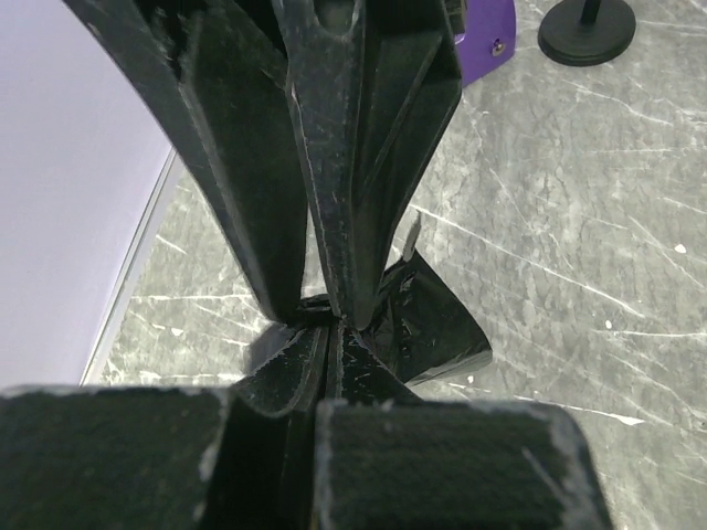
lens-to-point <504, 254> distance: 470 millimeters
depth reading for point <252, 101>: 110 millimeters
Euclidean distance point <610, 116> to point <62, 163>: 660 millimeters
